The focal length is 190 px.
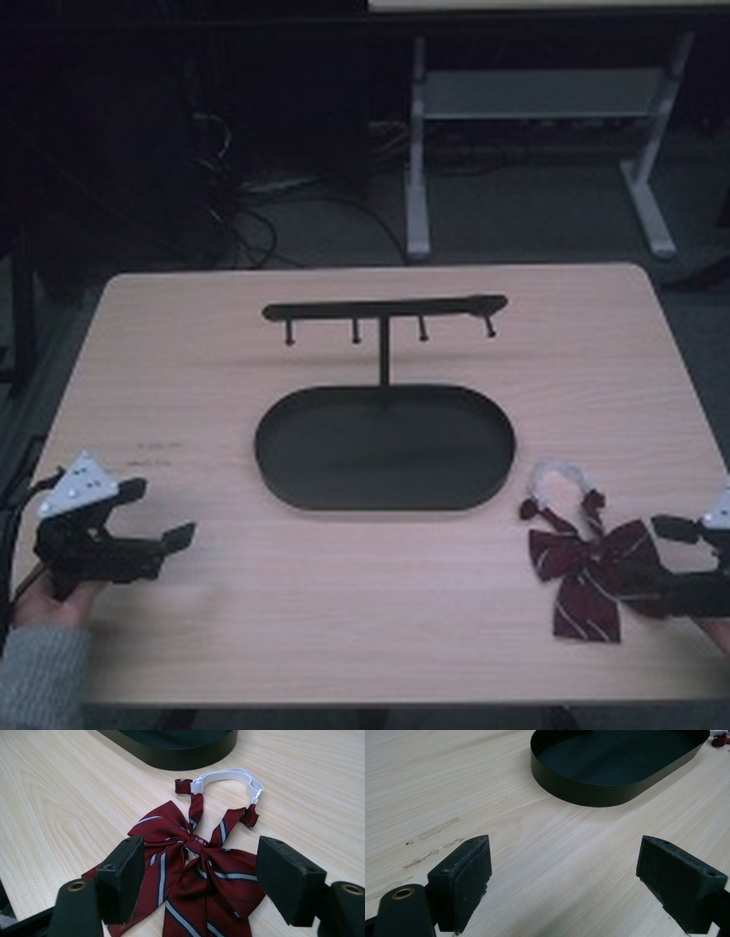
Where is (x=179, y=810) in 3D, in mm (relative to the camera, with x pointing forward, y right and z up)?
(190, -3, 24)

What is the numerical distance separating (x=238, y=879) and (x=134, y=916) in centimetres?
8.3

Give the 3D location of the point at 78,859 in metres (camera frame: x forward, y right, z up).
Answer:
(0.175, -0.097, -0.025)

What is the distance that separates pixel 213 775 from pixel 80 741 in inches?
9.01

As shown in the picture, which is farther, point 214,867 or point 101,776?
point 101,776

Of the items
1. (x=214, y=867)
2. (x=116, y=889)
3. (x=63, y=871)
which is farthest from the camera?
(x=63, y=871)

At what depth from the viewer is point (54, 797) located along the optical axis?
0.744 feet

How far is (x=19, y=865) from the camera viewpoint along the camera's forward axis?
0.584 ft

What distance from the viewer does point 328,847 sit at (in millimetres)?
162

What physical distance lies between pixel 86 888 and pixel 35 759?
0.313 metres

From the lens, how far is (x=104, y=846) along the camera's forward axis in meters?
0.181

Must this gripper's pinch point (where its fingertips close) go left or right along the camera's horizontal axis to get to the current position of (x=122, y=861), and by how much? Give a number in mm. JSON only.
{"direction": "left", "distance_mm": 32}

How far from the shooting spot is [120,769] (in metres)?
0.247

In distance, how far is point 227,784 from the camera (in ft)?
0.704

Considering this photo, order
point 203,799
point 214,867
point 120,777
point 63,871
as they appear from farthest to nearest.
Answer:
1. point 120,777
2. point 203,799
3. point 63,871
4. point 214,867

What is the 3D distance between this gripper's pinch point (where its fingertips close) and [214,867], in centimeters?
4.4

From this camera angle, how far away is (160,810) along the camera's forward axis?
194 millimetres

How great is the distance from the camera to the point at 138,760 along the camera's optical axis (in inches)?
10.01

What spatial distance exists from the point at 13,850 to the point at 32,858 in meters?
0.027

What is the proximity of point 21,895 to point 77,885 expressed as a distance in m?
0.145

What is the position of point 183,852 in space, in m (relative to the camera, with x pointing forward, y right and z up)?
(0.160, 0.001, -0.016)

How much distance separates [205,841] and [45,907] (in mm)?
144

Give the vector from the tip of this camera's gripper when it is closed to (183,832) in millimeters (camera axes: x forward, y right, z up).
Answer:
(51, -7, 7)

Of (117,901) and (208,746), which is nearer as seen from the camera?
(117,901)

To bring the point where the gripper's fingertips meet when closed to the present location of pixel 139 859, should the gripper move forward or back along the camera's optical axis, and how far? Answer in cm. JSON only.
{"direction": "back", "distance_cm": 2.3}

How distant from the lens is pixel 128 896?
0.075 meters

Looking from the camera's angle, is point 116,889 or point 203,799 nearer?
point 116,889
